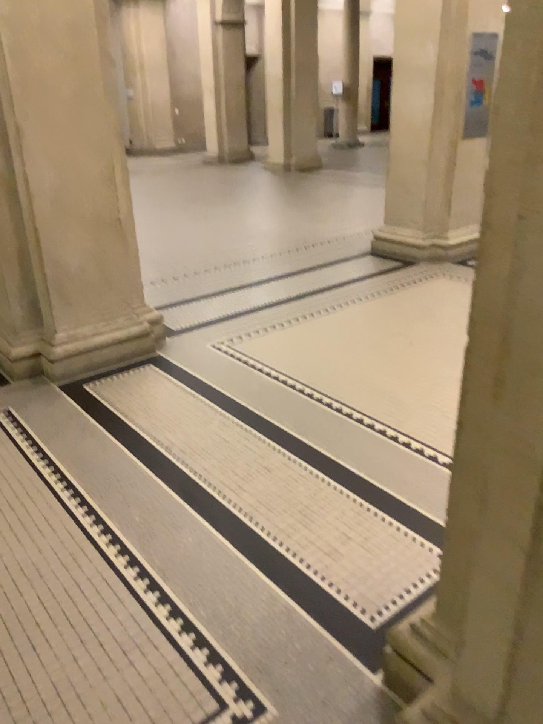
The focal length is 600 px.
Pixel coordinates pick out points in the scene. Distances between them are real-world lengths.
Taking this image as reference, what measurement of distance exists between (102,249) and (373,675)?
9.66ft

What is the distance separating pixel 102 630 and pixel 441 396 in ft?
7.38

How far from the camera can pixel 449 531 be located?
5.19 feet

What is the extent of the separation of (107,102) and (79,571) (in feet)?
8.94

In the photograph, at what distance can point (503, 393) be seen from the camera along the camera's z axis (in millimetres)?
1093

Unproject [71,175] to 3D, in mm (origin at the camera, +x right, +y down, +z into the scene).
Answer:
(-1187, -1063, 3551)

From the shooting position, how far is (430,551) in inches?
91.3

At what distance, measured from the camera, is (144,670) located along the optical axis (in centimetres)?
186

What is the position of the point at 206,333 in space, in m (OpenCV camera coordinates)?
(-0.48, -0.15, 4.45)

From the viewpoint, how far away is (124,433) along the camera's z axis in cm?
317

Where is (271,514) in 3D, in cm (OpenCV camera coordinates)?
(1, 68, 254)

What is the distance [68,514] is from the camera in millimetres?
2574

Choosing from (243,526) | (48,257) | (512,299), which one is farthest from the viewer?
(48,257)

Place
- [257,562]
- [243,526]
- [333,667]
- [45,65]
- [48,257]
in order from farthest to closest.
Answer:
[48,257] → [45,65] → [243,526] → [257,562] → [333,667]

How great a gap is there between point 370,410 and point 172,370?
4.37ft

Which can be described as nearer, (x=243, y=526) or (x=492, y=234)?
(x=492, y=234)

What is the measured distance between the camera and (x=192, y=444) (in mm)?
3062

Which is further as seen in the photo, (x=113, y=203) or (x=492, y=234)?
(x=113, y=203)

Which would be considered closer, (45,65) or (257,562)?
(257,562)

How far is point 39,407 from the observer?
11.5ft

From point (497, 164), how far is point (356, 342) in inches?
121

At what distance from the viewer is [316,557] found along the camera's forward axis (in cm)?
229

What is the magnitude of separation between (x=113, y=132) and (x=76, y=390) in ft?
5.32
